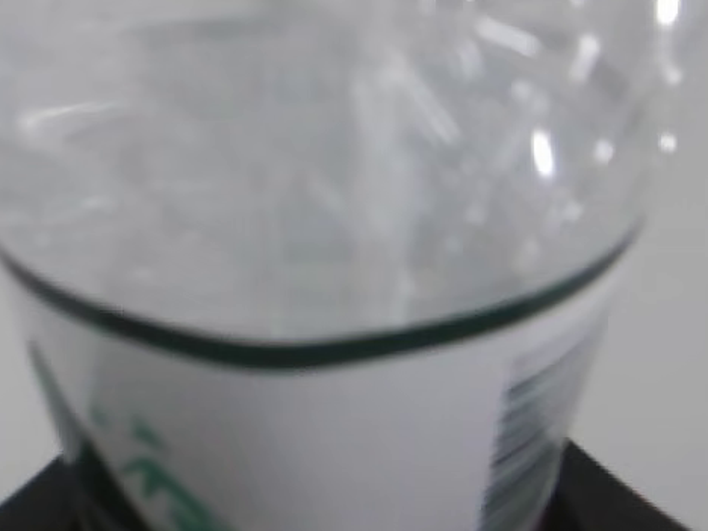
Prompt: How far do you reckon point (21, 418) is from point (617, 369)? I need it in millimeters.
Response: about 322 millimeters

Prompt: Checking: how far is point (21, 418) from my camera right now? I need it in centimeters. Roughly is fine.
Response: about 41 centimeters

